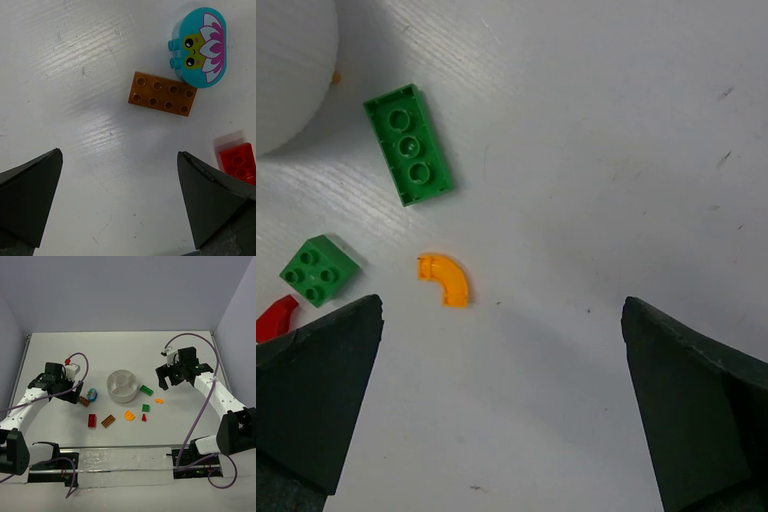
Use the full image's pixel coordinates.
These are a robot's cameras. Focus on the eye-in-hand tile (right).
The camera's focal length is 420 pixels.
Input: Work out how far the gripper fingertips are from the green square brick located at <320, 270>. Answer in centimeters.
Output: 15.3cm
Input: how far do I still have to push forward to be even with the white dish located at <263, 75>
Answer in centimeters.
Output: 9.1cm
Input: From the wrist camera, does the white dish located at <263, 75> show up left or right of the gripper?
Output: Left
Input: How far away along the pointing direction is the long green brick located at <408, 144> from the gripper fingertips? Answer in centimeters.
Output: 12.8cm
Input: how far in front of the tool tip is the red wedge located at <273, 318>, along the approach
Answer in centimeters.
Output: 5.8cm
